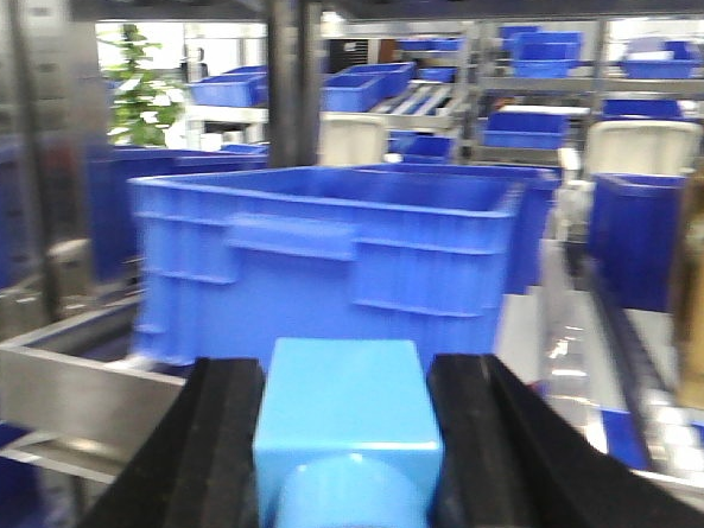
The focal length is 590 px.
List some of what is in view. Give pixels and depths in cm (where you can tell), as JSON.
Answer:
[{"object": "light blue block", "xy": [346, 430], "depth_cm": 9.8}, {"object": "potted plant", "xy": [143, 93]}]

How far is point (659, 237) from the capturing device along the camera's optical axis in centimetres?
83.4

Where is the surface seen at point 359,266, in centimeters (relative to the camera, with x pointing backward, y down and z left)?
(-44.5, 0.2, -0.5)

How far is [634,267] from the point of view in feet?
2.860

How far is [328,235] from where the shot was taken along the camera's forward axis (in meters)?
0.433

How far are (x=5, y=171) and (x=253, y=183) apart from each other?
256 millimetres

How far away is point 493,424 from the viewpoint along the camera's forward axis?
3.95 inches

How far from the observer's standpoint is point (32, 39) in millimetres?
555

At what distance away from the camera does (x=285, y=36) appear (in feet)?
3.658

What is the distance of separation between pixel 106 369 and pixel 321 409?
42.5cm

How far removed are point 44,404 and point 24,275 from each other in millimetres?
188

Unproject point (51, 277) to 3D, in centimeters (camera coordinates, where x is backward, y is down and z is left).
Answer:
(-62.6, 1.4, 31.7)

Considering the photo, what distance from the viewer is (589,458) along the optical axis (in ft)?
0.277

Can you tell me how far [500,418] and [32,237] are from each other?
62.5 centimetres

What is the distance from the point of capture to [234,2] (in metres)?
1.255

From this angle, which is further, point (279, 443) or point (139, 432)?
point (139, 432)

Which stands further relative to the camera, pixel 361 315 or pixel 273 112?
pixel 273 112

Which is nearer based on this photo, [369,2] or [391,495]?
[391,495]
